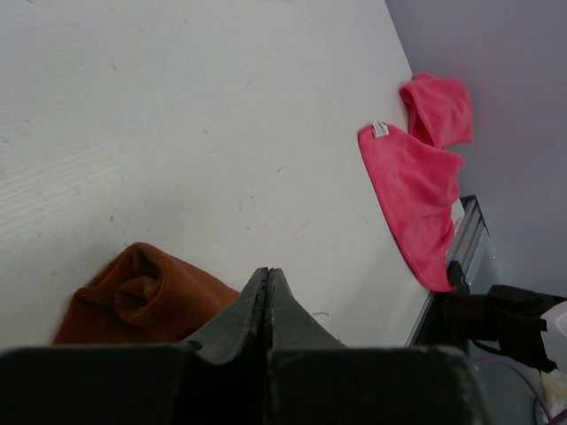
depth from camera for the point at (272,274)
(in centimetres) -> Somewhere near 13.3 cm.
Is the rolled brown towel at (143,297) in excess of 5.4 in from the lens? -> Yes.
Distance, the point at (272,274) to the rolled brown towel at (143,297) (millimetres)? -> Close to 91 mm.
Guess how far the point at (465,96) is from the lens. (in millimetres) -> 589 mm or so.
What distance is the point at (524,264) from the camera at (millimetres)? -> About 706 mm.
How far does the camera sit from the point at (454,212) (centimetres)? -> 62.1 cm, roughly.
